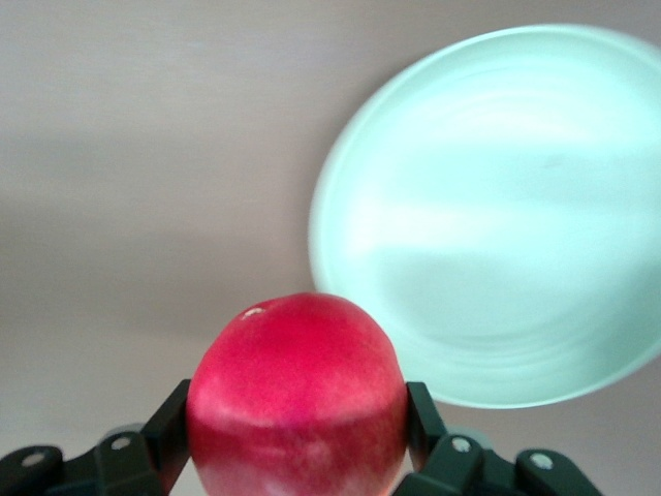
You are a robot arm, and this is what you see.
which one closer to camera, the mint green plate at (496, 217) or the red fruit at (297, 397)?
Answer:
The red fruit
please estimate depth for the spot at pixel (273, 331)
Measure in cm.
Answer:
12.4 centimetres
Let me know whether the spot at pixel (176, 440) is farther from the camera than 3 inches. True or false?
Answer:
True
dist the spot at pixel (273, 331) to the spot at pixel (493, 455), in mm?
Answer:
72 millimetres
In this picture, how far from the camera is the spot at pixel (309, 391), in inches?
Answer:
4.4 inches
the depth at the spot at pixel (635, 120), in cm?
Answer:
21.6 centimetres
